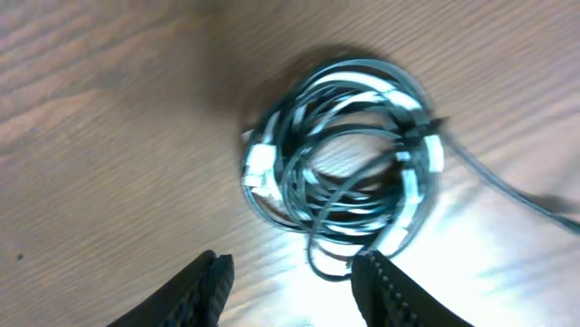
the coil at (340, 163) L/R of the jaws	right
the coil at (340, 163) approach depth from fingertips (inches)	4.3
